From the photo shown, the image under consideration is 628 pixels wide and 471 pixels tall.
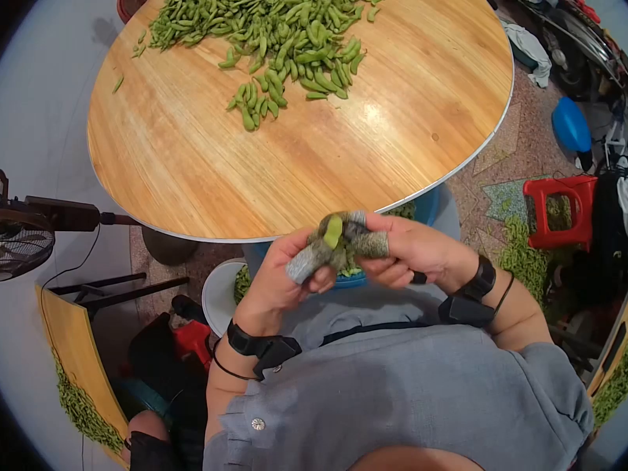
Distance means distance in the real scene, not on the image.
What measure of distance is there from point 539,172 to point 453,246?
4.815 feet

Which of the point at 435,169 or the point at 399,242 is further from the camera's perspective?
the point at 435,169

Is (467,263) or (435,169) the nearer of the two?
(467,263)

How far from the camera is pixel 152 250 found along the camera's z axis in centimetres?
116.8

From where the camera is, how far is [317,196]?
315mm

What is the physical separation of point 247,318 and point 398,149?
297 mm

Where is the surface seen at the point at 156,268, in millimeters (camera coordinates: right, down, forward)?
(-928, 199, 1183)

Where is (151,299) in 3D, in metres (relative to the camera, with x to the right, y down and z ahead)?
(-0.998, 0.399, 1.194)

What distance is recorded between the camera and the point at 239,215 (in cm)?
32.4

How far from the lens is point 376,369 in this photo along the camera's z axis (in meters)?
0.180

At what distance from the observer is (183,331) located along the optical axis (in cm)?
104.4

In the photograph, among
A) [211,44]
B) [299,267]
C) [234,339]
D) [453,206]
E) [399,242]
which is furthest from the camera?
[453,206]

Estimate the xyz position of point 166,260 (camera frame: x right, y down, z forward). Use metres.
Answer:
(-0.830, 0.145, 1.167)

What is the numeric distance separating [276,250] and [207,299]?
0.621 metres

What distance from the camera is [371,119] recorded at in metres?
0.308

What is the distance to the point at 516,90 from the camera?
36.68 inches

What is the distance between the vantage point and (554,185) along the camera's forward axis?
0.797m

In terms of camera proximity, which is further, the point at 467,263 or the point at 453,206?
the point at 453,206

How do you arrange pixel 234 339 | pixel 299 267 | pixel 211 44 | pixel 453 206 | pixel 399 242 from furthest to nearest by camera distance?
pixel 453 206 > pixel 211 44 > pixel 234 339 > pixel 299 267 > pixel 399 242

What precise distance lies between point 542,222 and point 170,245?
6.487 feet

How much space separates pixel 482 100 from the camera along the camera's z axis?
0.943 feet

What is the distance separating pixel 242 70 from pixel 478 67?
0.434 m

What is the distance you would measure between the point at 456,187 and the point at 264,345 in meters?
1.117
